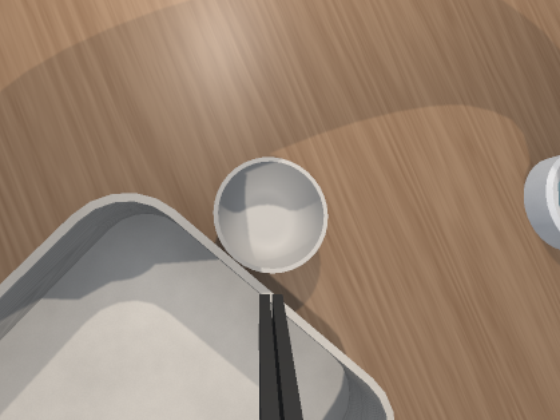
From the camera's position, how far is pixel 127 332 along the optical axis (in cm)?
16.8

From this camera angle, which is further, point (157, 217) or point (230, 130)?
point (230, 130)

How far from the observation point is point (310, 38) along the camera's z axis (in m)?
0.245

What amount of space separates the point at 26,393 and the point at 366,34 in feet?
1.227

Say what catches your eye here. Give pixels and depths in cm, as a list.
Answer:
- bowl (270,214): 20.6 cm
- tray (131,367): 16.5 cm

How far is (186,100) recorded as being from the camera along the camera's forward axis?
8.18 inches

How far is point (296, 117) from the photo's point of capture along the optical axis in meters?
0.229

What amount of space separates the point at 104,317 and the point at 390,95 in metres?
0.288

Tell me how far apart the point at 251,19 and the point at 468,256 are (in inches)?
10.74

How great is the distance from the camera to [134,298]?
6.80 inches

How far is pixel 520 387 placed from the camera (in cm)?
24.2

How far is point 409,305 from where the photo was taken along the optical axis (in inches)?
8.97

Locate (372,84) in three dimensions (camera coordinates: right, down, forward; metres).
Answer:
(0.079, -0.109, 0.253)

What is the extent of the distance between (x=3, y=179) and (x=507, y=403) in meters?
0.421

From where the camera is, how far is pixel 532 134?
291 mm

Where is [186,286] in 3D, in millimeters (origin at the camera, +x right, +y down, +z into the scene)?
(-66, 54, 183)

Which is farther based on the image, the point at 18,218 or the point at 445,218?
the point at 445,218
